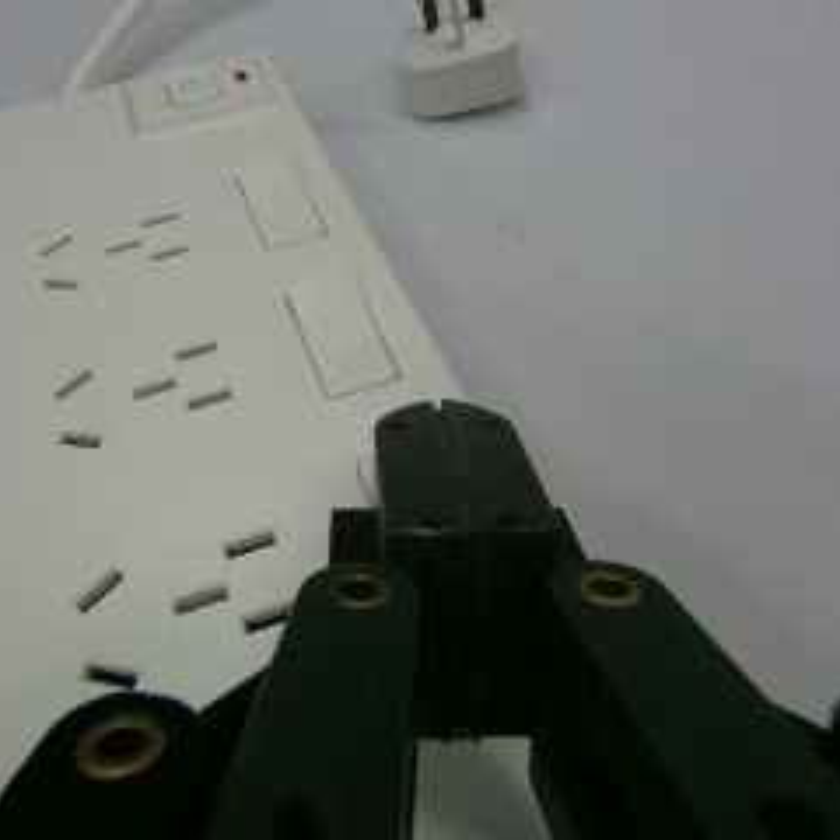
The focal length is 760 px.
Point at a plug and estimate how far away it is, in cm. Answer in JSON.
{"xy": [467, 75], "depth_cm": 21.9}
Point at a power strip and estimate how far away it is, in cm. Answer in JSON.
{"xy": [197, 337], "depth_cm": 14.4}
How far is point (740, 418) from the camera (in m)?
0.153
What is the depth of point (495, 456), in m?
0.090
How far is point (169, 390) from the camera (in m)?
0.136
